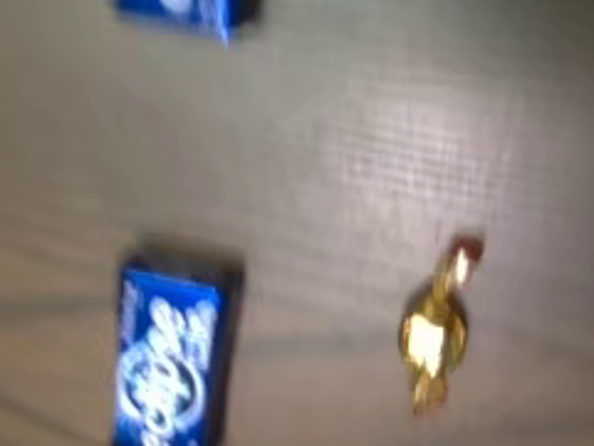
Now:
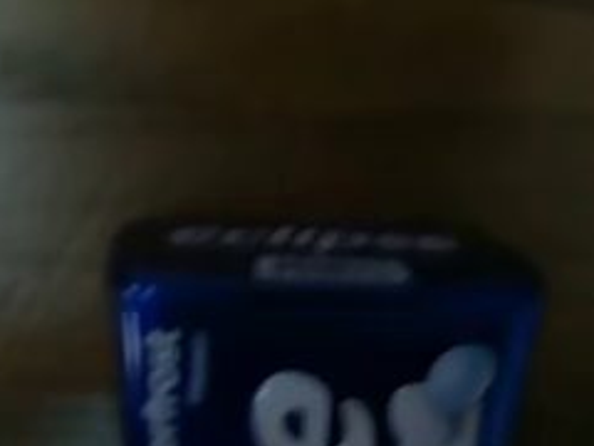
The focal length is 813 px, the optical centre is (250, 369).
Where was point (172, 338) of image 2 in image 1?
moved
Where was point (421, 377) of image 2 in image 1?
moved
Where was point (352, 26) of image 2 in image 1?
out of view
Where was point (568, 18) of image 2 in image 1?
out of view
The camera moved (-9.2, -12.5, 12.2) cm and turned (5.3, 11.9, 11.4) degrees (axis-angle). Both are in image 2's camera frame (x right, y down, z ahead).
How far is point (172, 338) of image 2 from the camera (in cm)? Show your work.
In image 1: it moved, so can't triangulate
Depth by eye ≈ 6.7 cm
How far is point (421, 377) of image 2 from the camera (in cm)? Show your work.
In image 1: it moved, so can't triangulate
Depth by eye ≈ 6.8 cm
